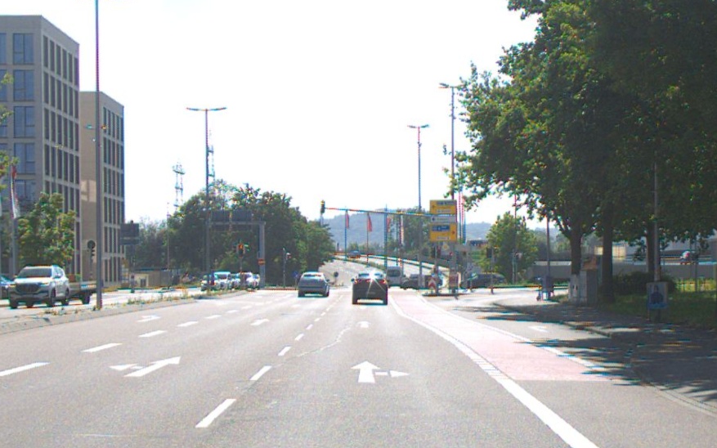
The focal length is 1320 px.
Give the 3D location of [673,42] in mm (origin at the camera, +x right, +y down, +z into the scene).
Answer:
(6359, -3496, 26466)

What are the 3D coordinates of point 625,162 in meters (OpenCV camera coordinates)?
(8.18, -1.80, 40.01)

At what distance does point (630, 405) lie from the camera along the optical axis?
1569cm

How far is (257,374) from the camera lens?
19.9m

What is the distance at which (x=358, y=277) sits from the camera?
68.1 m

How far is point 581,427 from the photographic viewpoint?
13.3 m

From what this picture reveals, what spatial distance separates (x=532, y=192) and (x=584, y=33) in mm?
33868

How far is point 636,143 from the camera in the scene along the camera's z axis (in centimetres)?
3777

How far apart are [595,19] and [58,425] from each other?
18168 millimetres

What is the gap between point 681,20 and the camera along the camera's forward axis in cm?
2784

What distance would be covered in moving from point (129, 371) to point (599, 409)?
800 centimetres

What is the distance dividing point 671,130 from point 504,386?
73.0 feet

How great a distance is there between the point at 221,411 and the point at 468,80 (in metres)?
57.1

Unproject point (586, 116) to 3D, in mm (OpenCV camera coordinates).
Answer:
(6414, -2873, 36908)

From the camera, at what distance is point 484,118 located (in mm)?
58000

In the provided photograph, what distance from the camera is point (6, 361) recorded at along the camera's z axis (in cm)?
2212

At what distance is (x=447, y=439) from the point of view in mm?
12276

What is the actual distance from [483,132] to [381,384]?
136 feet
